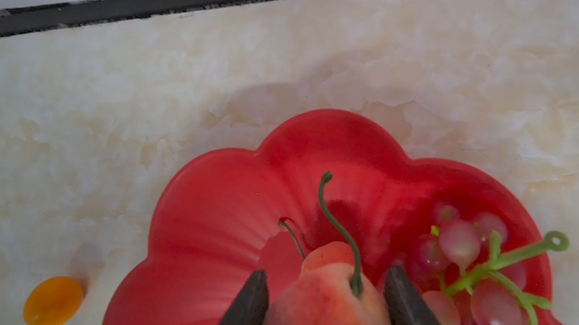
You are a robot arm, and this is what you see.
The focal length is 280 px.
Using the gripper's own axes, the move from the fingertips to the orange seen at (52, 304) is 0.198 m to the left, 0.111 m down and 0.064 m forward.
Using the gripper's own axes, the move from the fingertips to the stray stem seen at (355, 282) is 0.010 m to the right, 0.009 m up and 0.006 m back.
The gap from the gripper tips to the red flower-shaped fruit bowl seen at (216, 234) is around 0.117 m.
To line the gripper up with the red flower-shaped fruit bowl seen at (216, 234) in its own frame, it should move 0.072 m to the left and 0.056 m down.
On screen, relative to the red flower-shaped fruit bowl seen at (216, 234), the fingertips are lower.
